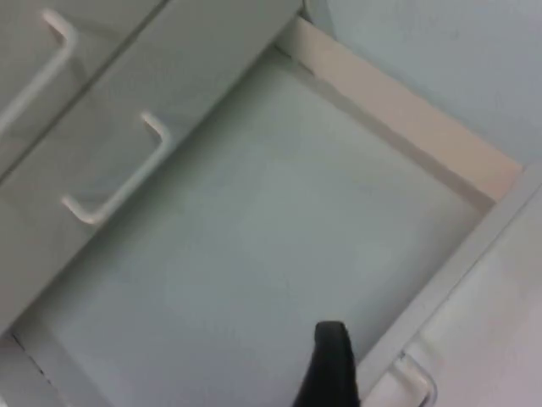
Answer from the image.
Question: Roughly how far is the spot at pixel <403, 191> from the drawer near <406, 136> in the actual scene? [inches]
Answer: They're about 1.7 in apart.

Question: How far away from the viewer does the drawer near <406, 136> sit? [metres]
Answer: Around 0.387 m.

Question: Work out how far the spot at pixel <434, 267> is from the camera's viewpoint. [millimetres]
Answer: Looks like 351 mm.

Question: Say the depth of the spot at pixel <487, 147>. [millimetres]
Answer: 362 mm from the camera.

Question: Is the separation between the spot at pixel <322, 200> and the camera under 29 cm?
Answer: No

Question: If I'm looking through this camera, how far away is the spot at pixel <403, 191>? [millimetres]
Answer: Roughly 378 mm from the viewpoint.

